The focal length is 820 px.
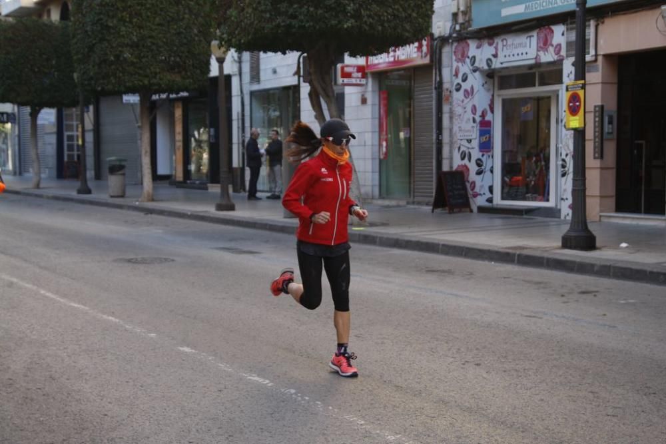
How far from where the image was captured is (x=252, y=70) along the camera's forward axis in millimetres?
26516

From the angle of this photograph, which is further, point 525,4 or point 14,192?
point 14,192

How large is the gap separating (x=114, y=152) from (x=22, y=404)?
33.1 metres

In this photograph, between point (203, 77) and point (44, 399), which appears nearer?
point (44, 399)

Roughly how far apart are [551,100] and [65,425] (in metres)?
14.7

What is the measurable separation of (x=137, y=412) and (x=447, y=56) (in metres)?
15.7

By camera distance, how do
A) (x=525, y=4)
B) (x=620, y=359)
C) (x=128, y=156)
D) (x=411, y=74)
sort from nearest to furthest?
(x=620, y=359) < (x=525, y=4) < (x=411, y=74) < (x=128, y=156)

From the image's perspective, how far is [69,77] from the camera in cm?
3022

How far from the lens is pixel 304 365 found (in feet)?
19.6

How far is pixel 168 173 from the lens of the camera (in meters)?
34.1

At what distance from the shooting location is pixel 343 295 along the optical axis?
232 inches

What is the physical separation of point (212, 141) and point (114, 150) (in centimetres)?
1009

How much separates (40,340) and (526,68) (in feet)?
44.7

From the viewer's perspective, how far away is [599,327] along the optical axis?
24.2 feet

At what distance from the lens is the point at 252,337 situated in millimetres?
6824

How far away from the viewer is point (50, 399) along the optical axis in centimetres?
514

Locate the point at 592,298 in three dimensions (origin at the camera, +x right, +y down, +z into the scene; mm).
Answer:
(2813, 831, 8930)

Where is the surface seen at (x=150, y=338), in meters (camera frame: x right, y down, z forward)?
(-1.50, 0.96, 6.78)

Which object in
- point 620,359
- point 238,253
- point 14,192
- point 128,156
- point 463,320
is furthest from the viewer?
point 128,156

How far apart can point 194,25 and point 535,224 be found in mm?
12008

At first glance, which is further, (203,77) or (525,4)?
(203,77)

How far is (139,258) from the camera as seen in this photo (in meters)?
11.8

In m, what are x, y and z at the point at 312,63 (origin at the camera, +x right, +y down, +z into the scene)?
(-0.41, -3.06, 15.91)
